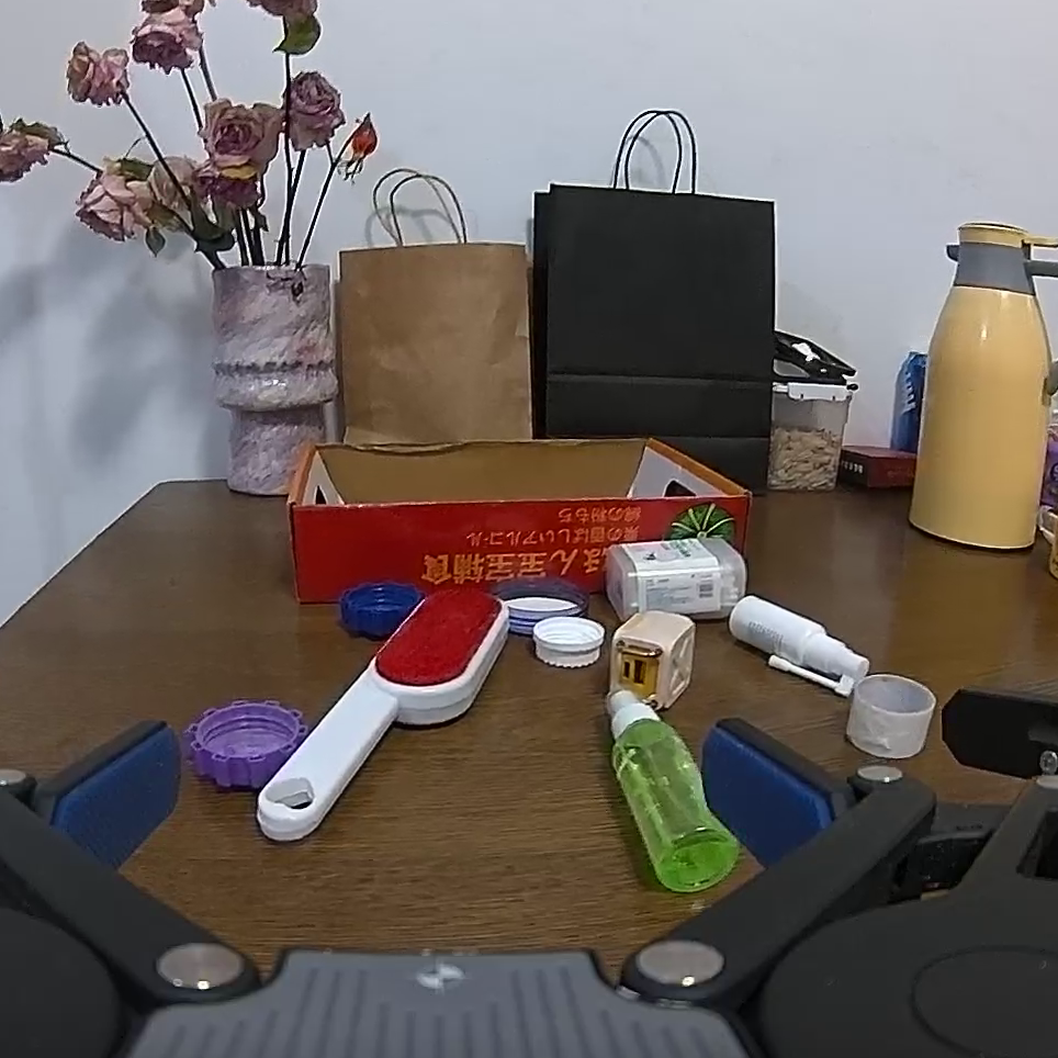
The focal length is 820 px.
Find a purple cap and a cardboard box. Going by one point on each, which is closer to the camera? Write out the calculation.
Purple cap: pixel (237, 745), depth: about 34.9 cm
Cardboard box: pixel (475, 513), depth: about 54.7 cm
Depths: 34.9 < 54.7
Closer to the camera: purple cap
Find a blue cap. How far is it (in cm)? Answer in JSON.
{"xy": [366, 603], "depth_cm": 52.4}
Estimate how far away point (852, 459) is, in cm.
90.5
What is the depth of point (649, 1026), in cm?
5.1
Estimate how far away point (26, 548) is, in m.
0.972
